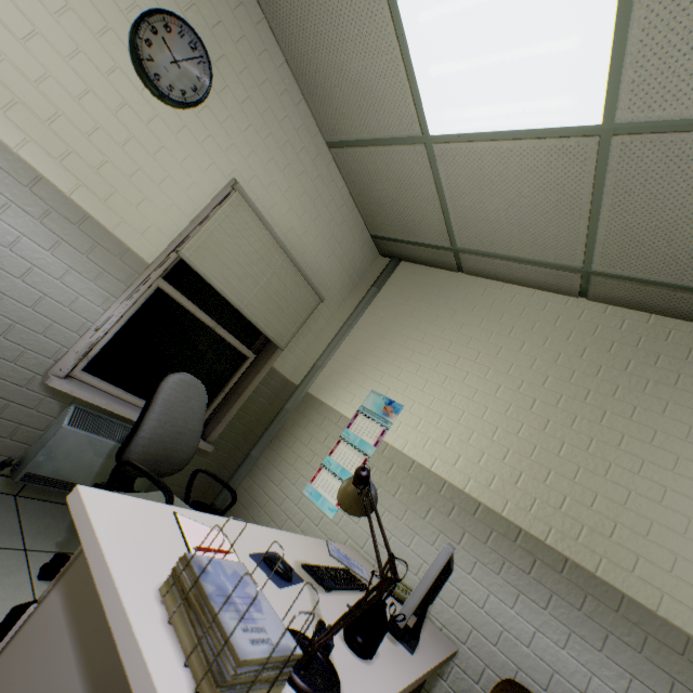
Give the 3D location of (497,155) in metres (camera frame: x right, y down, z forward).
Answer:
(0.91, -1.15, 2.08)

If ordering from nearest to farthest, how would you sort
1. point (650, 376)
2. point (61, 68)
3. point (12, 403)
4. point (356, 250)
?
point (61, 68)
point (12, 403)
point (650, 376)
point (356, 250)

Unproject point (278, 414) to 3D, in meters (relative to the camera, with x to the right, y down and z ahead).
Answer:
(-0.63, 0.63, 3.22)

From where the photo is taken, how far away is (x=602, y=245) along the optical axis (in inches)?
85.0

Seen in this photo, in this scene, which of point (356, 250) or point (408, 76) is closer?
point (408, 76)

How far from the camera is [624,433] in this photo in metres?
2.08

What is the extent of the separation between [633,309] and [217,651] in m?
2.98

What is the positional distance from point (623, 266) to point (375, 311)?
6.38 ft

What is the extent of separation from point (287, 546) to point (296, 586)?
0.32 meters

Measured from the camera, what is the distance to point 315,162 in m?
2.90

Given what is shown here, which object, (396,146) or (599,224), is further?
(396,146)

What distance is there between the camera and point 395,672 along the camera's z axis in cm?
118

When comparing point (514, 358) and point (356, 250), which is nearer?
point (514, 358)

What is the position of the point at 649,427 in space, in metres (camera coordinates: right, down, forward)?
(1.79, 0.48, 2.04)

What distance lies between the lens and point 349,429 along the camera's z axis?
2.87 metres

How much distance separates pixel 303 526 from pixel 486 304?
231 centimetres

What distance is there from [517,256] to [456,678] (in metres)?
2.68

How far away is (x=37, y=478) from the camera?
2.08 metres

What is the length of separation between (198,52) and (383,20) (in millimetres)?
1080

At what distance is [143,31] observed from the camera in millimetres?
1827

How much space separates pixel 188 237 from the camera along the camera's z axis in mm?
2328

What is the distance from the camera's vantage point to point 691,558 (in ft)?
5.59

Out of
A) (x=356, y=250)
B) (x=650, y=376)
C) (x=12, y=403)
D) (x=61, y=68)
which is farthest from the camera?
(x=356, y=250)
